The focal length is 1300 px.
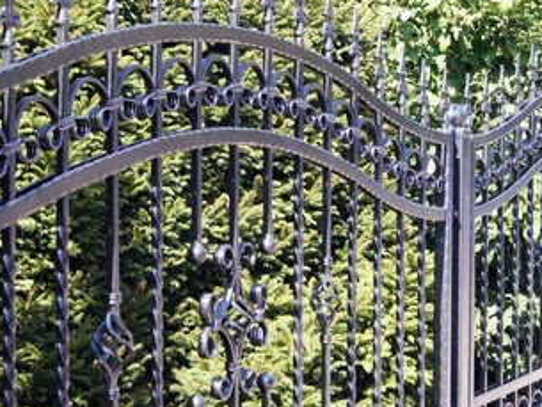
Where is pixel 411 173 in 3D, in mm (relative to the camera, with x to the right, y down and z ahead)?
(415, -90, 3911)

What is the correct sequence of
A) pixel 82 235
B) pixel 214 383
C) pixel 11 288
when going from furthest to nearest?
pixel 82 235
pixel 214 383
pixel 11 288

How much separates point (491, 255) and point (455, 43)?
119cm

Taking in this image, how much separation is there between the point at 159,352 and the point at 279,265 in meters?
1.65

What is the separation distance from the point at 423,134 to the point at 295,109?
808 mm

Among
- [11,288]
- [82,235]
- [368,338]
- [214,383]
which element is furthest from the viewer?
[368,338]

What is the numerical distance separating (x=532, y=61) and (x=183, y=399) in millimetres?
1861

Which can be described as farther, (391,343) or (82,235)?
(391,343)

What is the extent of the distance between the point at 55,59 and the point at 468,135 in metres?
2.00

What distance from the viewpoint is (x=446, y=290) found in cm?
402

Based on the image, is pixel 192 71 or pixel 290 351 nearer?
pixel 192 71

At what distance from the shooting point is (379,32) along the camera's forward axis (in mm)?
4492

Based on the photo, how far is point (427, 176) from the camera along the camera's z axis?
13.1ft

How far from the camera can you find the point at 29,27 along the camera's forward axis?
12.3 feet

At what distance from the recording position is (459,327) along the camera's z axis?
13.3ft

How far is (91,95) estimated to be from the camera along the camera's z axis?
3.85 metres

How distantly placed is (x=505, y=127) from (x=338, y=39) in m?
0.92

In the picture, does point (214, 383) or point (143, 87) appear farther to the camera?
point (143, 87)

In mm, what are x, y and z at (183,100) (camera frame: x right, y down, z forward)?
(-189, -224, 2818)

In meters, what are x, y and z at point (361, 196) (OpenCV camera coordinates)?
(0.34, -0.03, 5.01)

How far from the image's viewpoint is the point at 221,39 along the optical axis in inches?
115

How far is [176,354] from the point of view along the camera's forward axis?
4.09 m

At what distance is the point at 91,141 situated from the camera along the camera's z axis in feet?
12.5
